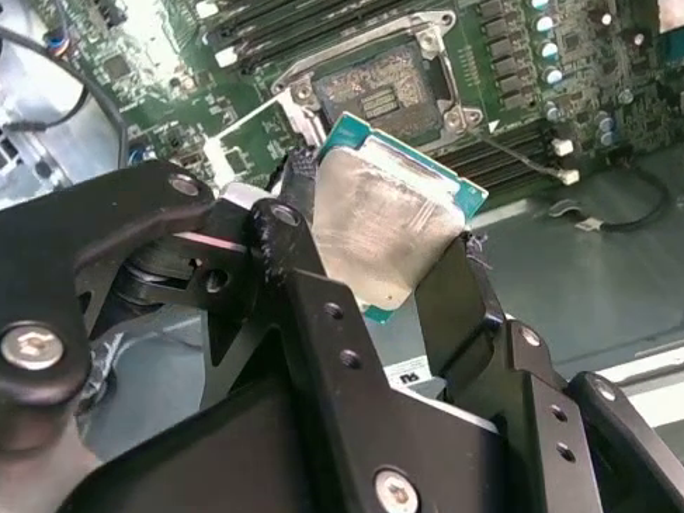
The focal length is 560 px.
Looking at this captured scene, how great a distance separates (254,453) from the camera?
2.60 inches

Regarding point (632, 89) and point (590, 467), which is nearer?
point (590, 467)

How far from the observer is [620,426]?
0.101 metres

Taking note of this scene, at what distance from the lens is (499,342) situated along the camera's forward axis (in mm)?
118

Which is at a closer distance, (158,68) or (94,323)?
(94,323)

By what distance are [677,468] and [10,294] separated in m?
0.107

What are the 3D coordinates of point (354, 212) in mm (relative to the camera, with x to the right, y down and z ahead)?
(3, -11, 145)

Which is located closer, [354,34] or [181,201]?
[181,201]

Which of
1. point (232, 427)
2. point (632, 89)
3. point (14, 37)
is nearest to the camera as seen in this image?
point (232, 427)

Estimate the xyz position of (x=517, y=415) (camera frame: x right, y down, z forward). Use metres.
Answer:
(0.029, 0.026, 0.092)

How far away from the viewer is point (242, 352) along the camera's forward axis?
3.81 inches

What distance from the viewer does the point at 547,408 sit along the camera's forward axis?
0.093 m

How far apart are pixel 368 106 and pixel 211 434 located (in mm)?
263

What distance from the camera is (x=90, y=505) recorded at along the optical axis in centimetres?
5.3

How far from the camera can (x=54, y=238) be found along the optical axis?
7.7cm

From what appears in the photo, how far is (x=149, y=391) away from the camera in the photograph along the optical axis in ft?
1.116

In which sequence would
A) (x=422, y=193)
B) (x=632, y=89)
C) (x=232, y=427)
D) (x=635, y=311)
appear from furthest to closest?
1. (x=632, y=89)
2. (x=635, y=311)
3. (x=422, y=193)
4. (x=232, y=427)

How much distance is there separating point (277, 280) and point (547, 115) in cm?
25.9

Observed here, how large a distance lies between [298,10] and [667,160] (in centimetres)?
22.2

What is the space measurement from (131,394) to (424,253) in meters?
0.263

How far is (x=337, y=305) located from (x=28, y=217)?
0.047m

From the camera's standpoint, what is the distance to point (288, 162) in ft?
0.451

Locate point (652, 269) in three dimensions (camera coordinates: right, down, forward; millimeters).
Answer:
(149, 6, 266)
